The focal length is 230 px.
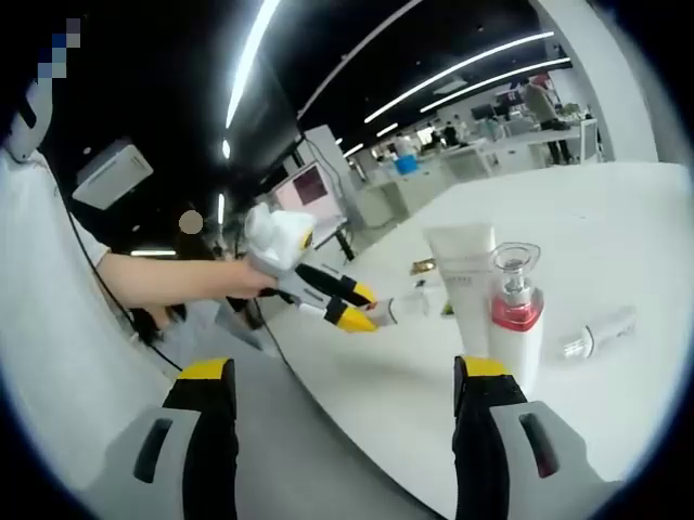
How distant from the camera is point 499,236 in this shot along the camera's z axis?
45.6 cm

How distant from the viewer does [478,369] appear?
3.00 inches

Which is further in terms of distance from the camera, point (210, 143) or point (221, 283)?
point (210, 143)

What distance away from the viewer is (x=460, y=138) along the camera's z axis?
4.876 metres

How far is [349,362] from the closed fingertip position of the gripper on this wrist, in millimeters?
255

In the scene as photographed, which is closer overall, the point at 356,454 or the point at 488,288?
the point at 488,288

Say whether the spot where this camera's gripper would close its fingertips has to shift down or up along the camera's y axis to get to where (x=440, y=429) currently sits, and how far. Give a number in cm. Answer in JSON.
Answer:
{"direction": "down", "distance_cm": 12.4}

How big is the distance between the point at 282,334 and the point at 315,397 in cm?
27.5

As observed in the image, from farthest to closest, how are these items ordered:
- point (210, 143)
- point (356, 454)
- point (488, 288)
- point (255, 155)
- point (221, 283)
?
point (210, 143)
point (255, 155)
point (221, 283)
point (356, 454)
point (488, 288)

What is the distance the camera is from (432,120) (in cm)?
492.8

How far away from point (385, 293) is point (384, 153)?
5624mm

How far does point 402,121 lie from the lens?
509.1cm

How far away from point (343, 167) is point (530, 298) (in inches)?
204.33

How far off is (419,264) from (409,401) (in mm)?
364

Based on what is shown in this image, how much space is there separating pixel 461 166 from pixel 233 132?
196.2 centimetres

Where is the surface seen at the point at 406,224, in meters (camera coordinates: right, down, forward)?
(0.254, -0.146, 0.906)

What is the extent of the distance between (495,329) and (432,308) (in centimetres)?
24.6

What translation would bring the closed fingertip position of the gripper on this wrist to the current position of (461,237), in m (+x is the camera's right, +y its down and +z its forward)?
(0.075, -0.072, 0.026)

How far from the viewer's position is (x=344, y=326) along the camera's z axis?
275mm

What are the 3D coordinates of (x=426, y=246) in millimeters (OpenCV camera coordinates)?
(237, -40, 627)

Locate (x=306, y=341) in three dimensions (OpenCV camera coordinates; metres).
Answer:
(-0.083, 0.179, 0.479)

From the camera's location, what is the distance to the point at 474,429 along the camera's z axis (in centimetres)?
4.8

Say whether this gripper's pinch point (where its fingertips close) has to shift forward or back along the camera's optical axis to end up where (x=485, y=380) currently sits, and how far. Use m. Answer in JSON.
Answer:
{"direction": "back", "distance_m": 0.061}

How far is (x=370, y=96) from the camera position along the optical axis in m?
4.140

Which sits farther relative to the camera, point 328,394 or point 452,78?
point 452,78

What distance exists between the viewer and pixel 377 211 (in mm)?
4063

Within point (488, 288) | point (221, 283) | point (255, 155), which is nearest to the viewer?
point (488, 288)
